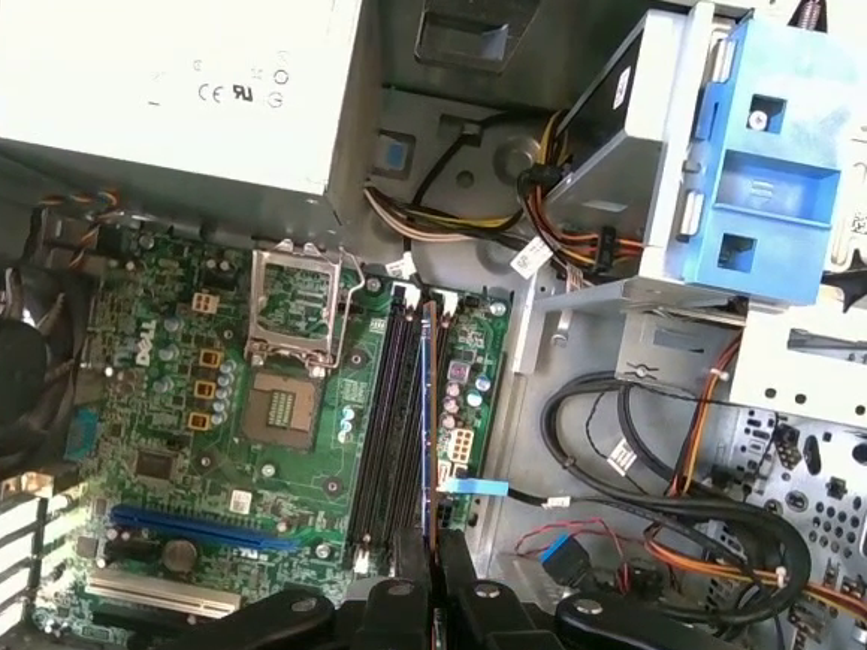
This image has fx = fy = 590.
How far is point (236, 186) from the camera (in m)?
0.206
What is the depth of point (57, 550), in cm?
34.8
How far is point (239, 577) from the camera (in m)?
0.347
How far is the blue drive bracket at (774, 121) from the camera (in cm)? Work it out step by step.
Physical size ~ 8.2 cm
Edge pixels: (739, 291), (794, 29)
Apparent size = sqrt((794 - 739)**2 + (291 - 29)**2) = 268 px
Distance = focal length * physical size / apparent size = 590 * 8.2 / 268 = 18.1 cm
